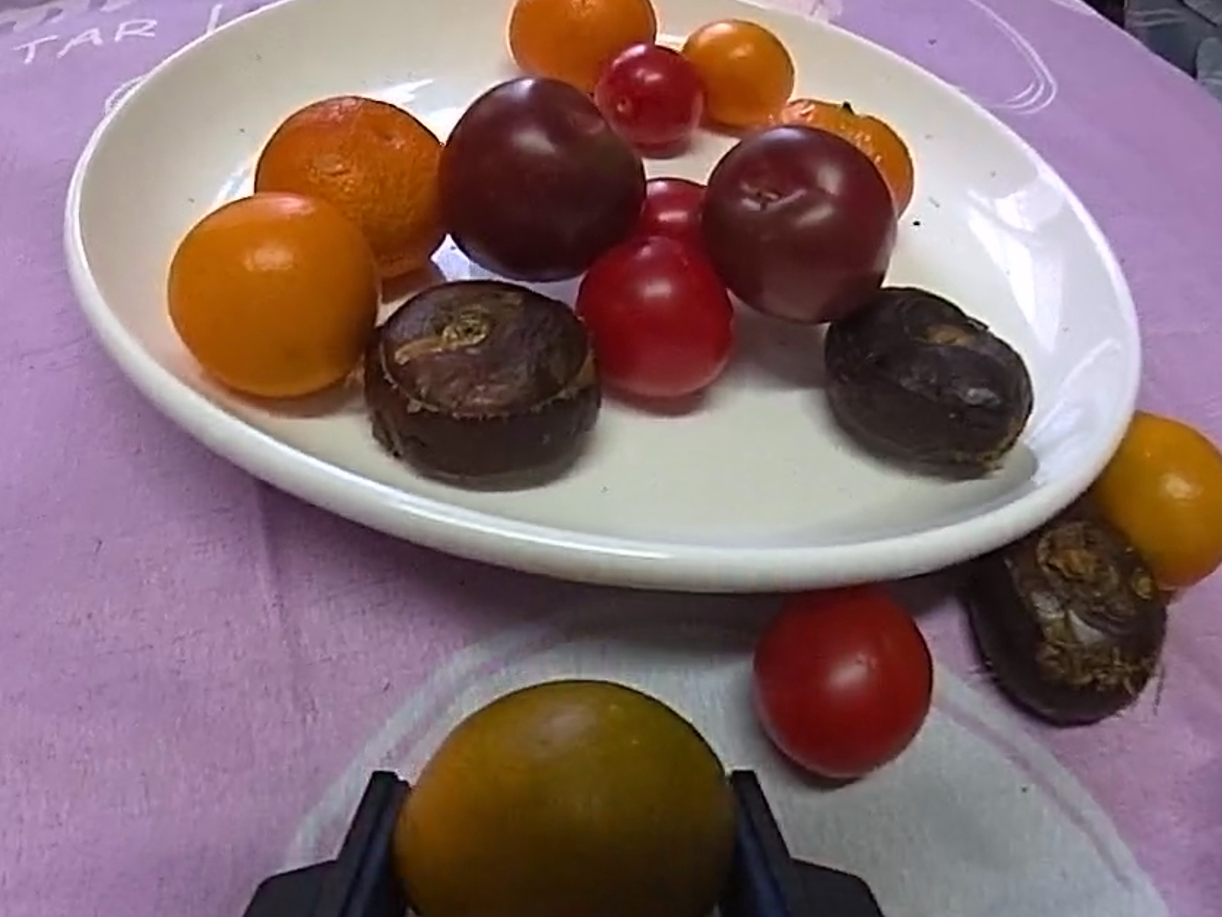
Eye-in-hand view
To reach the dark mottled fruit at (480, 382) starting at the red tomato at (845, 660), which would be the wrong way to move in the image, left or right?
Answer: right
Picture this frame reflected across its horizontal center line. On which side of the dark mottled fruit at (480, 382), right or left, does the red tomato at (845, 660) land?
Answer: right
